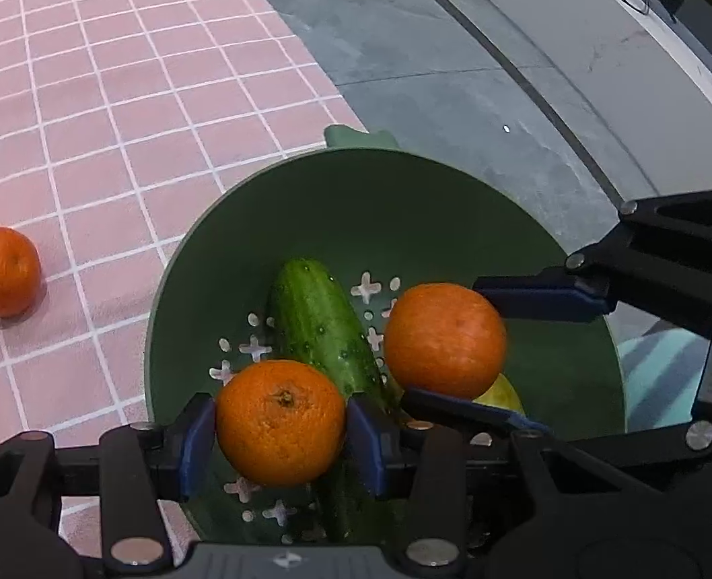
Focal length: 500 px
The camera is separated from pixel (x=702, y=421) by 94 mm.
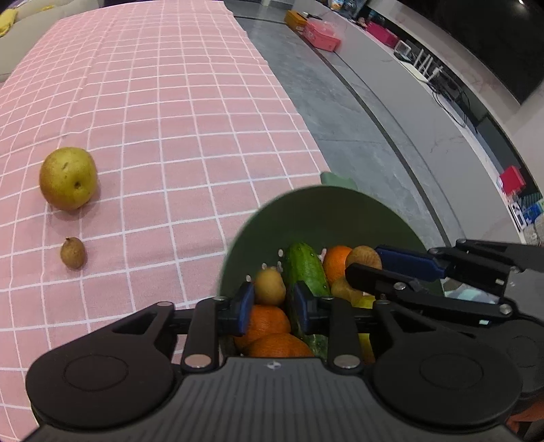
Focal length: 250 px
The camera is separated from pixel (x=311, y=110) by 1107 mm.
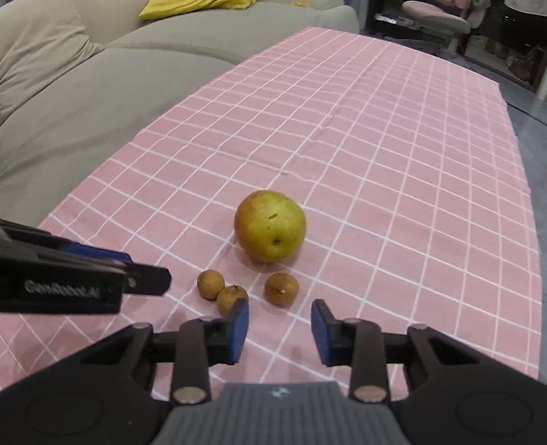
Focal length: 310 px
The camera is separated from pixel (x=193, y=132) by 428 mm.
